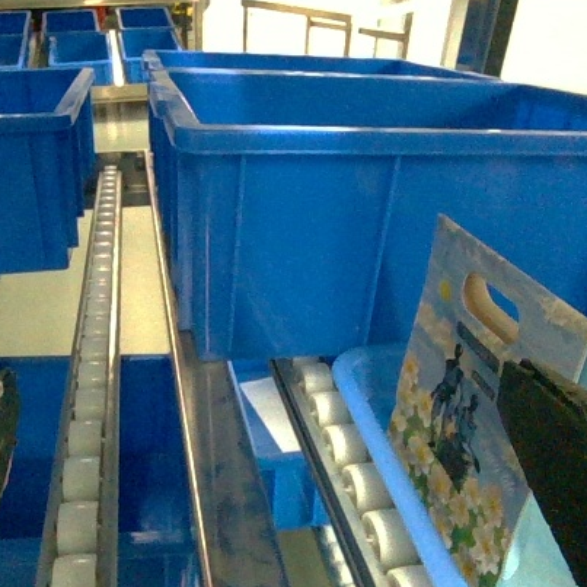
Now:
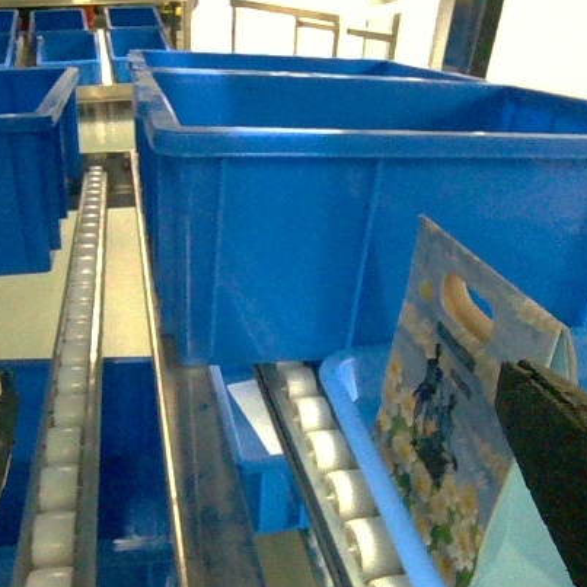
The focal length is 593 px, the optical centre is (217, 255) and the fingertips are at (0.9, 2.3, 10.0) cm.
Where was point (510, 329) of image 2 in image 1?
[539, 330]
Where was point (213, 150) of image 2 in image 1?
[232, 148]
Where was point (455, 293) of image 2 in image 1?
[476, 293]
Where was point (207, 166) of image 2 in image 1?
[227, 164]
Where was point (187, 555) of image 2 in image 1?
[208, 543]
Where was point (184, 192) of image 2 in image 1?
[203, 190]
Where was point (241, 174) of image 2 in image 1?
[259, 171]
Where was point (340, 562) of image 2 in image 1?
[357, 553]
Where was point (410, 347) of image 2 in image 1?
[427, 347]
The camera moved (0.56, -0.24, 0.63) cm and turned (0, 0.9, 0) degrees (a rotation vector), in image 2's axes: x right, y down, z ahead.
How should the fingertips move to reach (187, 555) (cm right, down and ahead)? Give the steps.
Same point in image 1: (208, 543)
Lens distortion: small
With the camera's turn undone = (208, 543) rotated by (0, -0.9, 0) degrees = (199, 543)
Disparity in x = 199 − 187 = 12 px
Pixels from centre = 199 − 217 = -18 px
Depth = (focal length × move right − pixels from centre × move ahead) / disparity = (593 × 0.56 − (-18) × 0.63) / 12 = (332.08 − (-11.34)) / 12 = 343.42 / 12 = 28.6 cm
Right of the camera = (x − centre x) × depth / focal length = (187 − 217) × 28.6 / 593 = -1.4 cm
Down from the camera = (y − centre y) × depth / focal length = (555 − 255) × 28.6 / 593 = 14.5 cm
Offset = (right, down, depth) − fingertips = (-1.4, 14.5, 28.6) − (0.9, 2.3, 10.0) = (-2.3, 12.2, 18.6) cm
Between the fingers? no
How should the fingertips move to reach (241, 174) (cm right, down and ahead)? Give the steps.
Same point in image 1: (259, 171)
Lens distortion: small
With the camera's turn undone = (259, 171) rotated by (0, -0.9, 0) degrees = (250, 171)
Disparity in x = 250 − 241 = 9 px, too small to triangulate
Estimated depth ≈ 35.6 cm
Right of the camera = (x − centre x) × depth / focal length = (241 − 217) × 35.6 / 593 = 1.4 cm
Down from the camera = (y − centre y) × depth / focal length = (174 − 255) × 35.6 / 593 = -4.9 cm
Offset = (right, down, depth) − fingertips = (1.4, -4.9, 35.6) − (0.9, 2.3, 10.0) = (0.5, -7.2, 25.6) cm
Between the fingers? no
